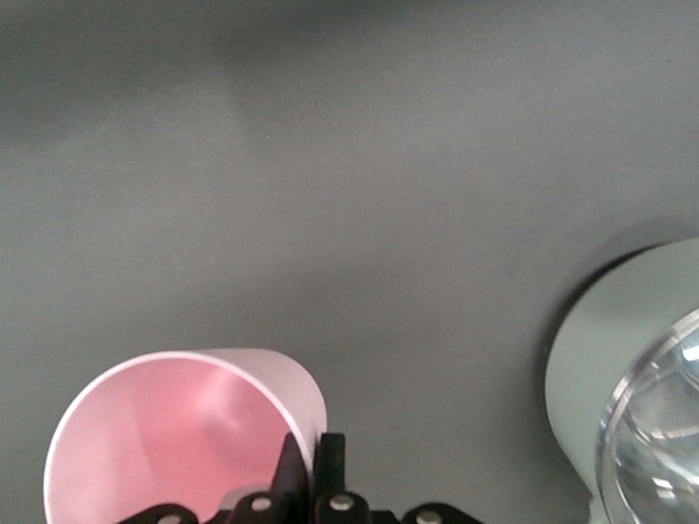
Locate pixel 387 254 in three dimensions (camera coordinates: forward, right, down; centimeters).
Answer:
(46.1, 3.2, -0.6)

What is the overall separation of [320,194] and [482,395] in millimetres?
238

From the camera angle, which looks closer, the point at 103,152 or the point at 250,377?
the point at 250,377

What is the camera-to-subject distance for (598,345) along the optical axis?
392mm

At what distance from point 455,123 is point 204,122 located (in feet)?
0.675

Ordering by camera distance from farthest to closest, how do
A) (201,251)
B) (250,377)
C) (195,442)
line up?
(201,251), (195,442), (250,377)

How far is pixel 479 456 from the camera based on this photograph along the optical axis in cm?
50.7

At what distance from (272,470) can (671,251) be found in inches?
13.83

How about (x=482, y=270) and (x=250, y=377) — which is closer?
(x=250, y=377)

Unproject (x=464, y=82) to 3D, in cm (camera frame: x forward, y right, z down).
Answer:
(42.6, 9.1, -14.2)

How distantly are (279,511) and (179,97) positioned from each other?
1.289 ft

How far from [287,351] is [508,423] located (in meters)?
0.221

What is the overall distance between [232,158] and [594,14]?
304 mm

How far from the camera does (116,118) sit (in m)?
0.440

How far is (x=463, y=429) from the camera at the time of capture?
0.500 m

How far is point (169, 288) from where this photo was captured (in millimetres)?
475

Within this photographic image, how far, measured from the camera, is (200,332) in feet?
1.588

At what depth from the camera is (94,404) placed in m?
0.174

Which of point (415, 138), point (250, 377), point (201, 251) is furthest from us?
point (201, 251)

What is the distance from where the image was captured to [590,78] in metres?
0.422

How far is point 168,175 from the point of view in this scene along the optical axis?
45.0cm

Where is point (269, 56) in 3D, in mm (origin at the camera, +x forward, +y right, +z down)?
(425, -64, -163)
